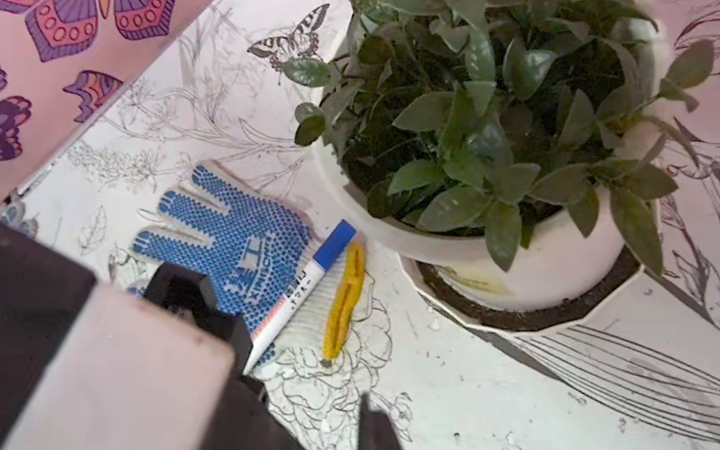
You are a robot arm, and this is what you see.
Q1. Distance of pixel <125, 218> from the lens?
a) 21.0 inches
b) 45.0 inches
A1. a

Q2. Is pixel <380, 52> located more distant from the camera compared to pixel <293, 306>?
a) No
b) Yes
A2. a

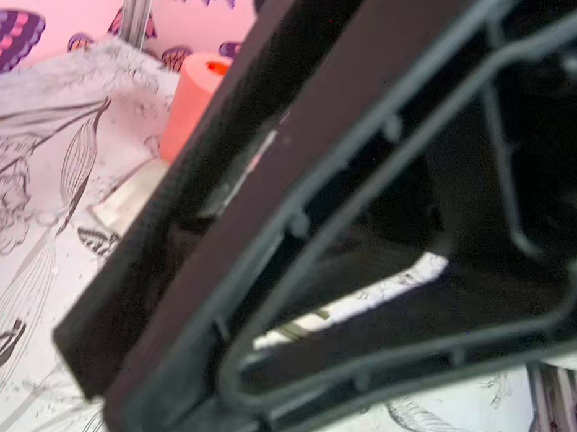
Q3. Distance of pixel <501, 424> from the lens?
a) 27.7 inches
b) 18.5 inches
A3. b

Q4. Is pixel <408, 377> located more distant from the camera compared to pixel <44, 404>?
a) No
b) Yes
A4. a

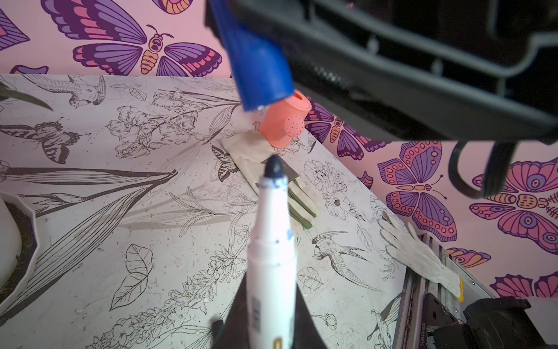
Q5. Distance of pixel <355, 247> from the lens?
a) 16.3 inches
b) 27.8 inches
A5. a

Q6. Is pixel <369, 163> located more distant from the camera compared to pixel <35, 46>?
a) Yes
b) No
A6. a

